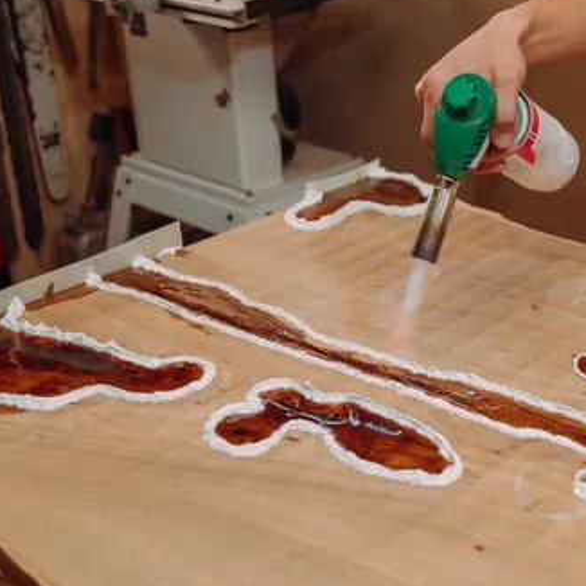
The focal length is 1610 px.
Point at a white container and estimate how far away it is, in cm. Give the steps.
Location: (541, 150)
Opposite edges: (523, 92), (552, 189)
Apparent span = √((552 - 523)² + (189 - 92)²) = 101 px
Actual span ≈ 9.0 cm
Distance from the camera = focal length · actual span / apparent span = 1610 · 9.0 / 101 = 143.5 cm
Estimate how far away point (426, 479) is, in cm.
119.1
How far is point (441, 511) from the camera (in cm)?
116.0
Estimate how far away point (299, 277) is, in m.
1.448
